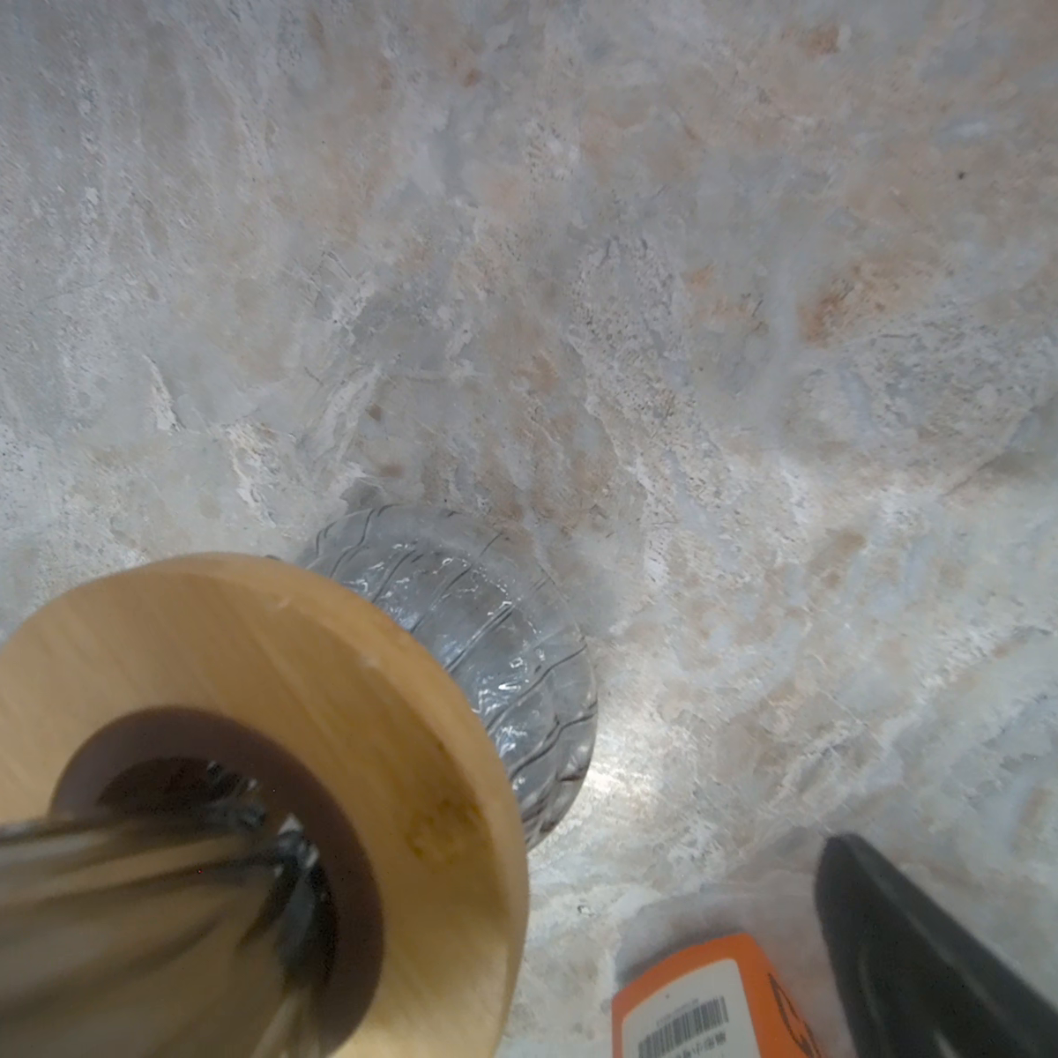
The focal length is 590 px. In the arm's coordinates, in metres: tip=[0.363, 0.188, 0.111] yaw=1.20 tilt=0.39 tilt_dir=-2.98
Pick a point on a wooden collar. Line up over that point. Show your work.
Wooden collar: pixel (235, 659)
Where the gripper would land: (535, 867)
Gap right in the picture ≈ -0.041 m
Gap up in the picture ≈ 0.033 m
Picture right, in the arm's axes = (cos(yaw), sin(yaw)) = (cos(1.20), sin(1.20)) = (0.362, 0.932)
Picture up, in the arm's axes = (-sin(yaw), cos(yaw)) = (-0.932, 0.362)
Move = gap right × picture right + gap up × picture up = -0.041 × (0.362, 0.932) + 0.033 × (-0.932, 0.362) = (-0.046, -0.026) m
Target = tip + move = (0.363, 0.188) + (-0.046, -0.026) = (0.317, 0.162) m
Distance to move = √((-0.046)² + (-0.026)²) = 0.053 m
Lined up before moving (within 0.02 m)? 0.053 ≥ 0.02, so no
